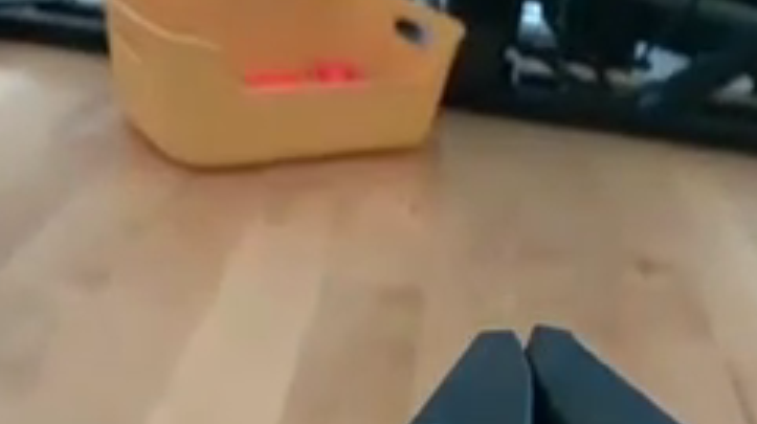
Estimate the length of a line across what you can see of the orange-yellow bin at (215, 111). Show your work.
Real size ≈ 19.8 cm
Opposite edges: (114, 73), (447, 73)
Apparent size = 447 - 114 = 333 px
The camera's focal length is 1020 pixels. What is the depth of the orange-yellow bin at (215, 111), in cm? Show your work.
Depth = focal length · real size / apparent size = 1020 · 19.8 / 333 = 60.6 cm
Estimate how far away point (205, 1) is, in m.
0.663
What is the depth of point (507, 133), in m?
0.715
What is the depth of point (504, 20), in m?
0.731
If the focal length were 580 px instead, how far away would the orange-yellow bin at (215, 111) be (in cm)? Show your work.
Depth = focal length · real size / apparent size = 580 · 19.8 / 333 = 34.5 cm
